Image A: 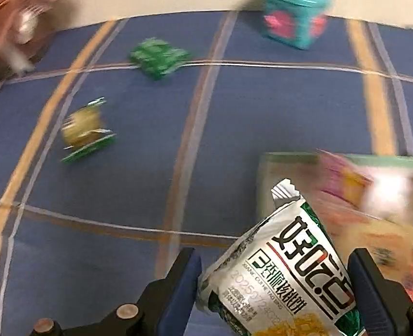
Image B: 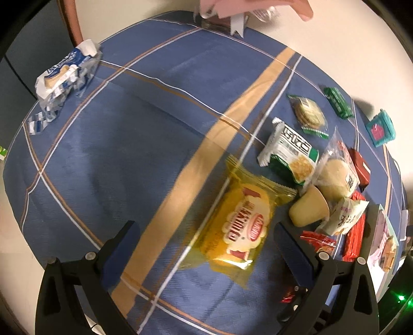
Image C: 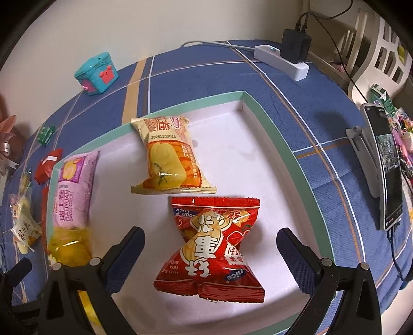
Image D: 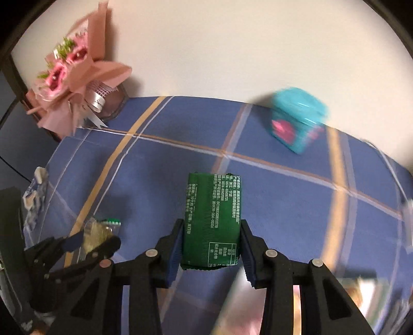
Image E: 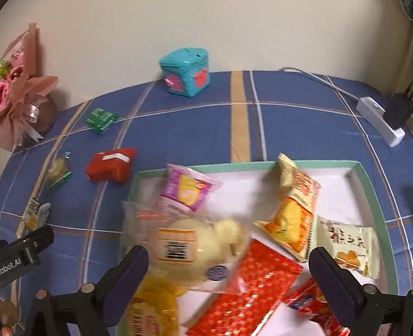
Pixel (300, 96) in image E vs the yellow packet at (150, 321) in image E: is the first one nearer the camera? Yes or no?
No.
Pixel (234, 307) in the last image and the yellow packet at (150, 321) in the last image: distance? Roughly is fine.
Roughly 8 cm in a straight line.
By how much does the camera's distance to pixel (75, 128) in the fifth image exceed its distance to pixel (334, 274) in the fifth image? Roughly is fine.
My estimate is 34 cm.
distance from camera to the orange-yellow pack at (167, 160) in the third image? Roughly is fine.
About 12 cm from the camera.
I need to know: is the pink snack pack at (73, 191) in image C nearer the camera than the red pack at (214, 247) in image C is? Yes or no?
No.
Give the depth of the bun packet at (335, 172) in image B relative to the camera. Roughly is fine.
Estimated at 14 cm.
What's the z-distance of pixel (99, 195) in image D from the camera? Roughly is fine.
It's about 26 cm away.
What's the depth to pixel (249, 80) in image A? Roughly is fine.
About 35 cm from the camera.
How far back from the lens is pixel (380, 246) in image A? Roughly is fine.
The camera is 16 cm from pixel (380, 246) in image A.
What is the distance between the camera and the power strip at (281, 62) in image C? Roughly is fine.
22 cm from the camera.
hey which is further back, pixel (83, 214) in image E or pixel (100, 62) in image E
Pixel (100, 62) in image E is deeper.
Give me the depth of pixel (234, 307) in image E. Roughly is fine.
Somewhere near 14 cm.
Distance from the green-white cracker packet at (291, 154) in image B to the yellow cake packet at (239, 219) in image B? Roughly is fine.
About 10 cm, straight-line.
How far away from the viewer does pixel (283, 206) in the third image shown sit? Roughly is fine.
14 cm, roughly.
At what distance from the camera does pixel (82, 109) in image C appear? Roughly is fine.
It's roughly 25 cm from the lens.
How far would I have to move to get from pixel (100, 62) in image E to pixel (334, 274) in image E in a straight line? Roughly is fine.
About 60 cm, straight-line.
